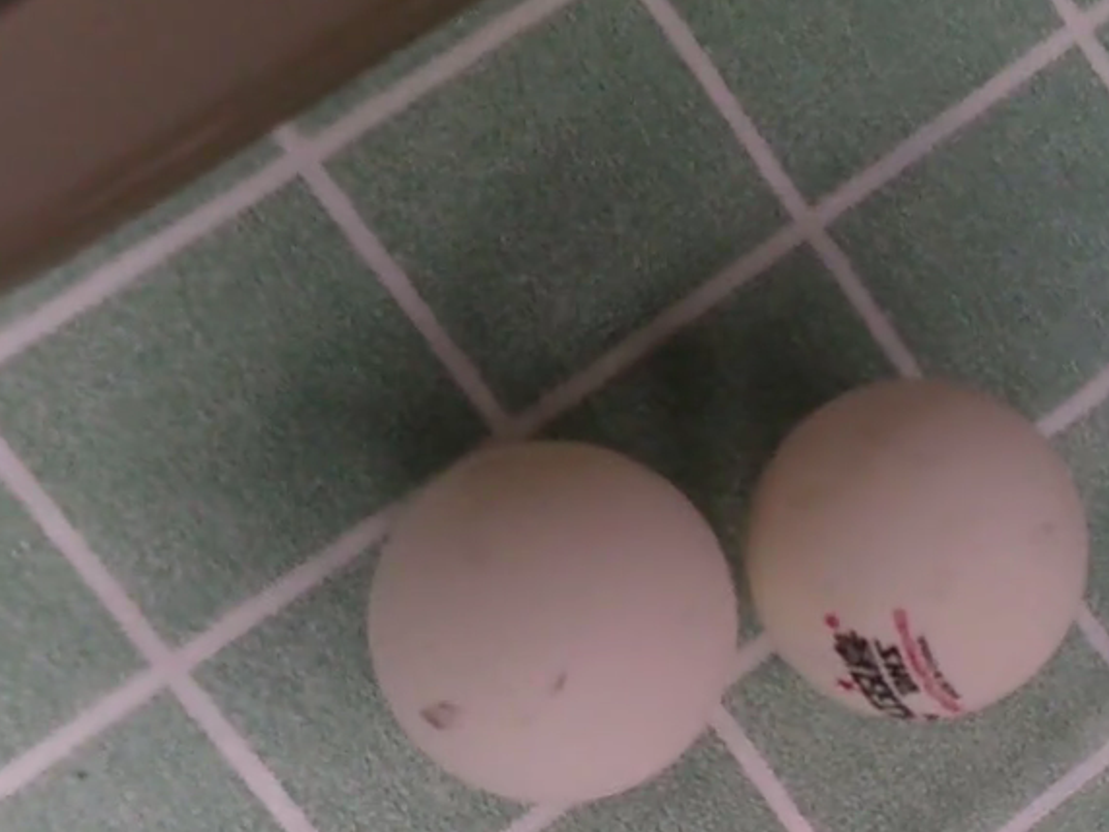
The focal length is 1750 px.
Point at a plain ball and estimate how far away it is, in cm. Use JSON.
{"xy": [553, 602], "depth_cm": 17.9}
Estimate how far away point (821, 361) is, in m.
0.226
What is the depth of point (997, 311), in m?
0.233
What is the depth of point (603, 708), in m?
0.183
